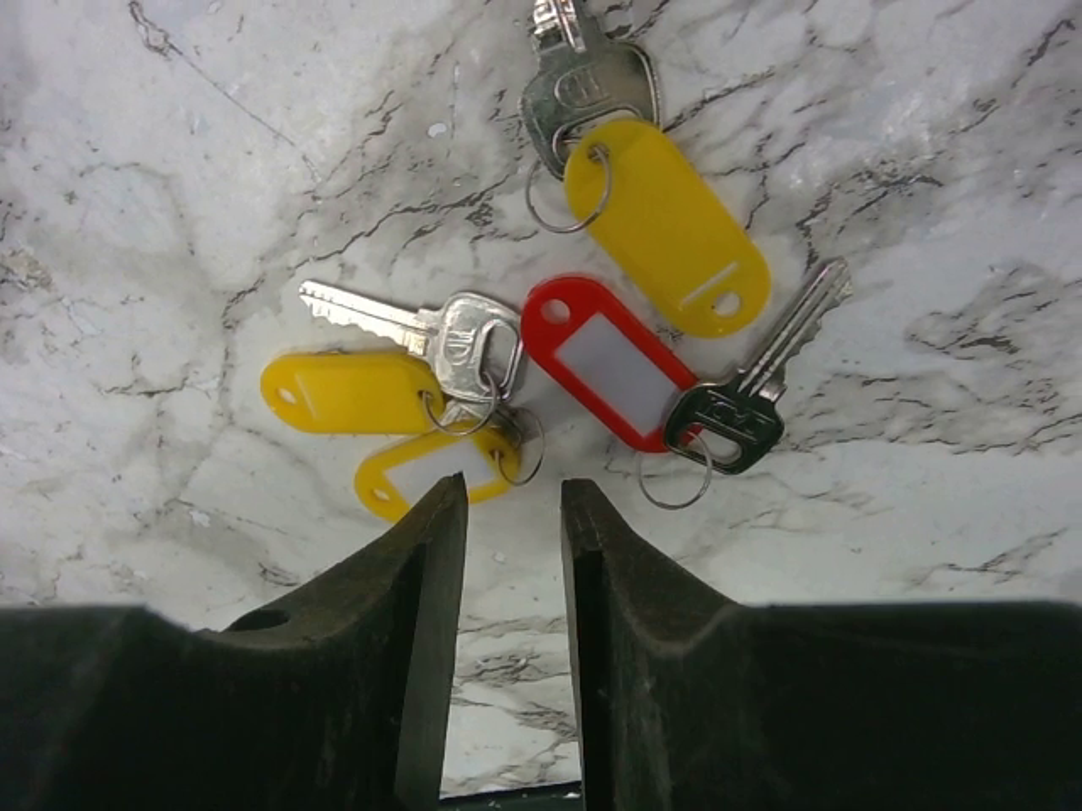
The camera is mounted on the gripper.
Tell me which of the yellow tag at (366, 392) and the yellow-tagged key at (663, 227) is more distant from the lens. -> The yellow tag
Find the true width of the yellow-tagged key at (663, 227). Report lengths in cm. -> ~2.2 centimetres
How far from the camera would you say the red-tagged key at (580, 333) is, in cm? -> ~14.1 centimetres
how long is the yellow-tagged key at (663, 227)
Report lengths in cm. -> ~4.9 centimetres
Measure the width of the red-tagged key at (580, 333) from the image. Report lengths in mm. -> ~22 millimetres
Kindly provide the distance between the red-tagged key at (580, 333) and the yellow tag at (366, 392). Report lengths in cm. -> ~5.5 centimetres
